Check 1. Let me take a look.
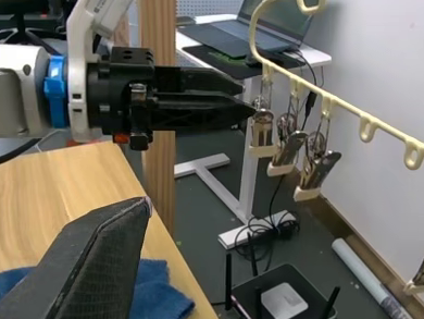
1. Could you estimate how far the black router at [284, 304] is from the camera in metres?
1.088 metres
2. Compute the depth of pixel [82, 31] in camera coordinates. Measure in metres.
0.275 metres
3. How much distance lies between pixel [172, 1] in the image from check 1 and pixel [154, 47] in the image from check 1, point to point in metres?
0.060 metres
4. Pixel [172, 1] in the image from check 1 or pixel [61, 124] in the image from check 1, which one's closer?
pixel [61, 124] in the image from check 1
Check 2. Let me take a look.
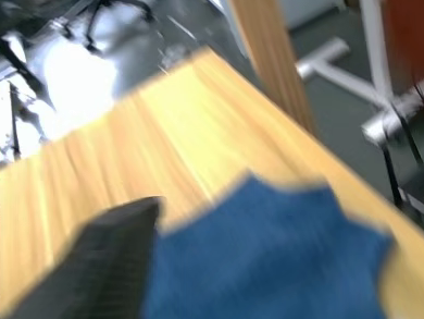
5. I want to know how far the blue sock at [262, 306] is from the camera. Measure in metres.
0.279 metres
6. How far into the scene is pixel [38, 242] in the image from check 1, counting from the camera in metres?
0.522 metres
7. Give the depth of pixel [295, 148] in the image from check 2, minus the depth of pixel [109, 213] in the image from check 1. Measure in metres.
0.301 metres
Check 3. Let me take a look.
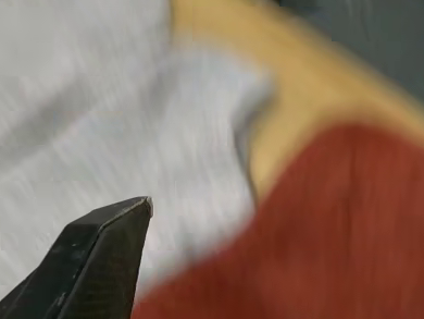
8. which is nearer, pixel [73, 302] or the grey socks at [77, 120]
pixel [73, 302]
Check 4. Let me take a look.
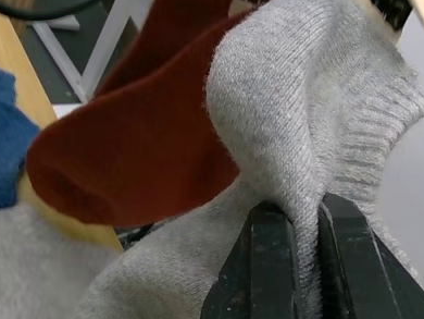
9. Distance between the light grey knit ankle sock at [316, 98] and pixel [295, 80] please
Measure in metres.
0.019 metres
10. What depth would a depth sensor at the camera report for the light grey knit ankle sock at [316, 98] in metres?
0.108 metres
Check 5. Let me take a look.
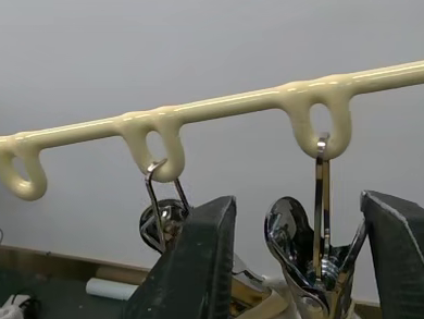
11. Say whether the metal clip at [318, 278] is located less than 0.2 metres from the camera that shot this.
yes
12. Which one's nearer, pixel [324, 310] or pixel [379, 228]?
pixel [379, 228]
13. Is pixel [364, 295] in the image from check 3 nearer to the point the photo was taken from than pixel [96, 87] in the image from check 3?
yes
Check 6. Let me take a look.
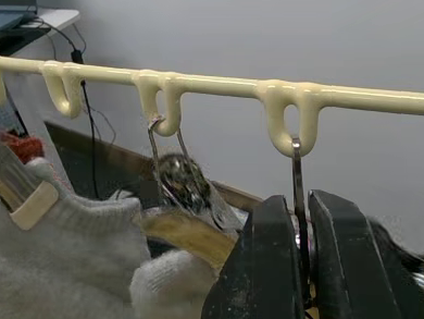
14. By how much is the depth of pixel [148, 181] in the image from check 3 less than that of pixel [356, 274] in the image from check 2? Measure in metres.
0.082 metres
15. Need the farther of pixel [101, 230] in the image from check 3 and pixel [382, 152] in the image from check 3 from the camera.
pixel [382, 152] in the image from check 3
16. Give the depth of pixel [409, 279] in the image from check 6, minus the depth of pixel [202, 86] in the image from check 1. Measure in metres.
-0.240 metres
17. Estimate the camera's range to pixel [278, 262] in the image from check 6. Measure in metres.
0.070 metres
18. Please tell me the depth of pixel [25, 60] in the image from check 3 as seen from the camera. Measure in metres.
0.215 metres
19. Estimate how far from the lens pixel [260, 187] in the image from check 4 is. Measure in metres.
0.089 metres
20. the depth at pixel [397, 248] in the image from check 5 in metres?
0.078 metres
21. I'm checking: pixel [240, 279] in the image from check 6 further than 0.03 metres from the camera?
yes
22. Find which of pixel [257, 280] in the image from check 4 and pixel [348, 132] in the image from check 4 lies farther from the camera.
pixel [348, 132] in the image from check 4
